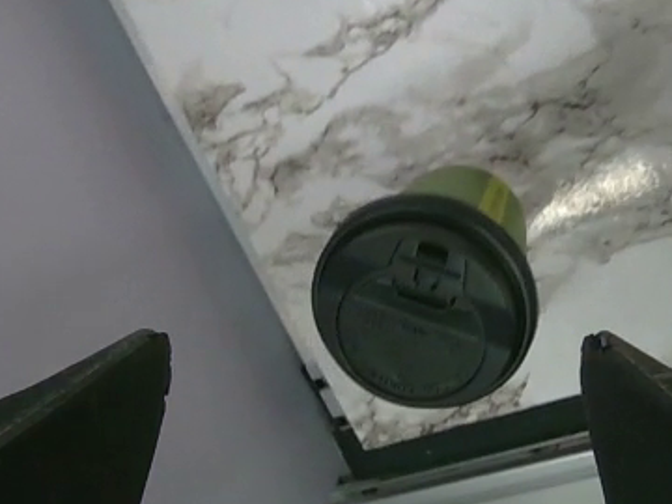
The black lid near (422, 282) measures 8.6 centimetres across.
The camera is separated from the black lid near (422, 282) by 27.1 centimetres.
